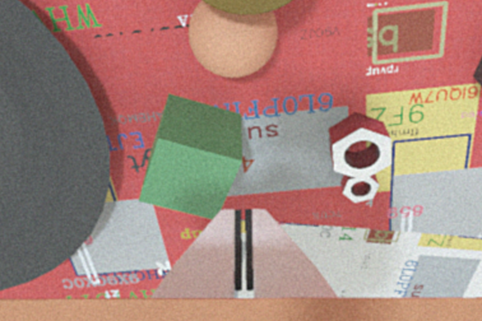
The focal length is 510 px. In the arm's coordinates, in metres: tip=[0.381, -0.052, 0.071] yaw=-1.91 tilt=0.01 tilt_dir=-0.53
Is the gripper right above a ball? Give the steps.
Ball: pixel (231, 40)
Going straight down, the gripper lands at: (241, 54)
Gap right in the image ≈ -0.005 m
Gap up in the image ≈ 0.007 m
Image right, in the arm's axes = (cos(yaw), sin(yaw)) = (cos(-1.91), sin(-1.91)) = (-0.333, -0.943)
Image up, in the arm's axes = (-sin(yaw), cos(yaw)) = (0.943, -0.333)
Move = gap right × image right + gap up × image up = -0.005 × (-0.333, -0.943) + 0.007 × (0.943, -0.333) = (0.008, 0.002) m
New position = tip + move = (0.381, -0.052) + (0.008, 0.002) = (0.389, -0.050) m
Distance to move = √(0.008² + 0.002²) = 0.008 m
Lined up (within 0.02 m)? 0.008 < 0.02, so yes
